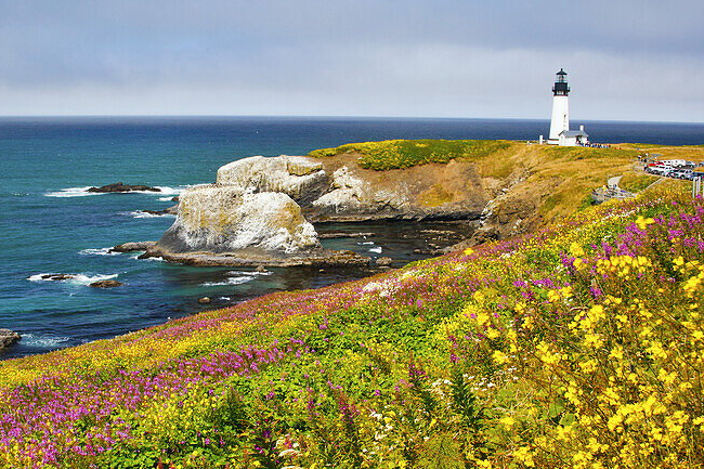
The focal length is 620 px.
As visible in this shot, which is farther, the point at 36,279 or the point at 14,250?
the point at 14,250

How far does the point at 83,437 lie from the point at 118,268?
43.8 m

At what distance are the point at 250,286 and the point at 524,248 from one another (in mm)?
32041

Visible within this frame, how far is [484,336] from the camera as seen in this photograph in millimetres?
9406

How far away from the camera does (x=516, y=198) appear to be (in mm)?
62385

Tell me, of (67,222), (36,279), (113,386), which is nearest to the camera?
(113,386)

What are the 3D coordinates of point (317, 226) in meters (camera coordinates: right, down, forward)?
(-3.98, -0.77, 68.58)

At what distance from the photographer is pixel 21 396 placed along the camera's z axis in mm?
13774

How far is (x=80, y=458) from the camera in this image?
330 inches

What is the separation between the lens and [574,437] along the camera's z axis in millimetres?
5447

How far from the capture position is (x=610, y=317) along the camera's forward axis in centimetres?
662

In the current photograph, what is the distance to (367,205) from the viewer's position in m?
72.6

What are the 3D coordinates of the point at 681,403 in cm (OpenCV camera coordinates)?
(249, 130, 492)

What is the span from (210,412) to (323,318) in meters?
5.64

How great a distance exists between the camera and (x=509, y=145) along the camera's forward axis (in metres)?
81.7

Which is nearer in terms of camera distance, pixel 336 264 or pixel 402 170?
pixel 336 264

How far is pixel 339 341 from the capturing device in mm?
11997

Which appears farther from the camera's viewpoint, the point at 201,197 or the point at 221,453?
the point at 201,197

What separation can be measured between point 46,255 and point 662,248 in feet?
180

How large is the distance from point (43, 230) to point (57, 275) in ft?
64.3

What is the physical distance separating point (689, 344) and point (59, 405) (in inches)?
434

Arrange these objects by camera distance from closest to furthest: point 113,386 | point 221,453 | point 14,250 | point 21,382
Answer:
point 221,453 → point 113,386 → point 21,382 → point 14,250

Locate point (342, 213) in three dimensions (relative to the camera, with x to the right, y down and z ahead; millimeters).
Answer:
(-1276, -2301, 71868)
